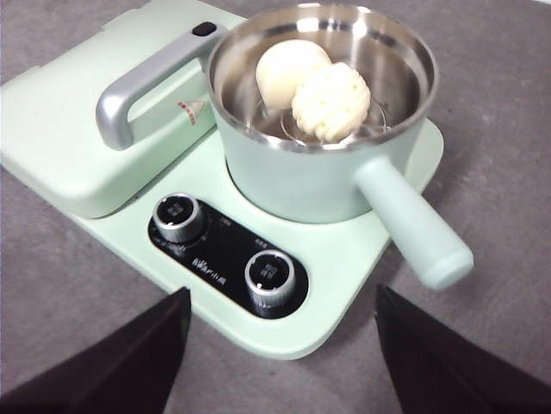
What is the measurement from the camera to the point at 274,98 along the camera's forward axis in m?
0.302

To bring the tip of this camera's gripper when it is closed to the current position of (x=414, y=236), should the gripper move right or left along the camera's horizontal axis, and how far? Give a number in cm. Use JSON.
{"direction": "right", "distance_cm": 7.3}

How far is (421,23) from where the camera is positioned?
0.547m

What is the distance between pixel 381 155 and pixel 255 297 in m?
0.121

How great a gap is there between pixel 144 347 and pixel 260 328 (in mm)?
168

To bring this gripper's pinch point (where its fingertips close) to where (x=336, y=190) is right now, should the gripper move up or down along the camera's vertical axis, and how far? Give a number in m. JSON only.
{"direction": "up", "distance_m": 0.040}

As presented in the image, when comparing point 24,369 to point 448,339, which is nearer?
point 448,339

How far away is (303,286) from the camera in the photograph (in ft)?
0.864

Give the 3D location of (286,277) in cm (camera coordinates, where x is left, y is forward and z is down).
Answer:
(-0.2, 25.0, 4.6)

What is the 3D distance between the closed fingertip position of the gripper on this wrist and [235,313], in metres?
0.142

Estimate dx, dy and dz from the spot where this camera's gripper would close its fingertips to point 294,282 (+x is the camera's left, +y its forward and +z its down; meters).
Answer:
(-0.007, 0.137, 0.022)

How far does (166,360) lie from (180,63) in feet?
0.837

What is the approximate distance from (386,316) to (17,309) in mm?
329

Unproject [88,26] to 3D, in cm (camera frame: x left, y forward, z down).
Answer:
(28.2, 56.7, -26.1)

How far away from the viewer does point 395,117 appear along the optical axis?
0.304m

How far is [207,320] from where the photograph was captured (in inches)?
10.26

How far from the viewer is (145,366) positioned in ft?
0.297

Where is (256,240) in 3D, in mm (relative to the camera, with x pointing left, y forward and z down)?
(19, 286, 25)

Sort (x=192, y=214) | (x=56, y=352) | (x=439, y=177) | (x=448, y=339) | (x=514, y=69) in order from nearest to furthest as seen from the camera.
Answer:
1. (x=448, y=339)
2. (x=192, y=214)
3. (x=56, y=352)
4. (x=439, y=177)
5. (x=514, y=69)

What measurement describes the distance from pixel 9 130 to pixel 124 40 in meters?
0.141

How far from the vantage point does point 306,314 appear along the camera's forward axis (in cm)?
25.4

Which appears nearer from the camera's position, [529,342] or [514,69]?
[529,342]

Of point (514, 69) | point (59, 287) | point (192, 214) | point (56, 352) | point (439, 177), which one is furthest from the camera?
point (514, 69)

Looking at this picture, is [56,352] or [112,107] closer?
[112,107]

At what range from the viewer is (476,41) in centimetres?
51.7

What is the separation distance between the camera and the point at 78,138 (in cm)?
30.6
